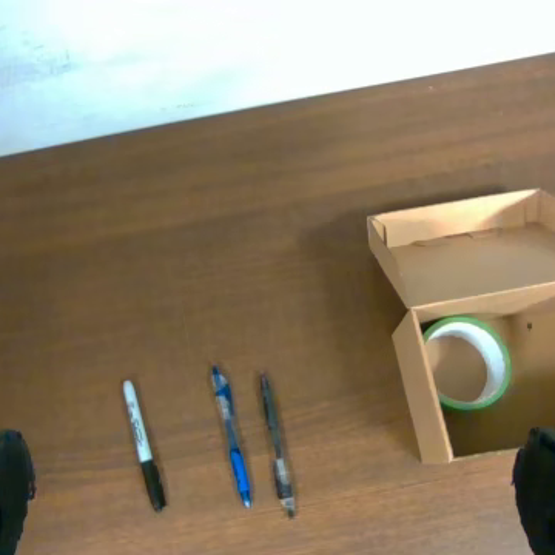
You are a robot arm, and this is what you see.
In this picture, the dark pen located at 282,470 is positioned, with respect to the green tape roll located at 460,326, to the left.
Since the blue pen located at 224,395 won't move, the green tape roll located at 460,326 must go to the left in the image to meet it.
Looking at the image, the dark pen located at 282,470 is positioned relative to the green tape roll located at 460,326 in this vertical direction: down.
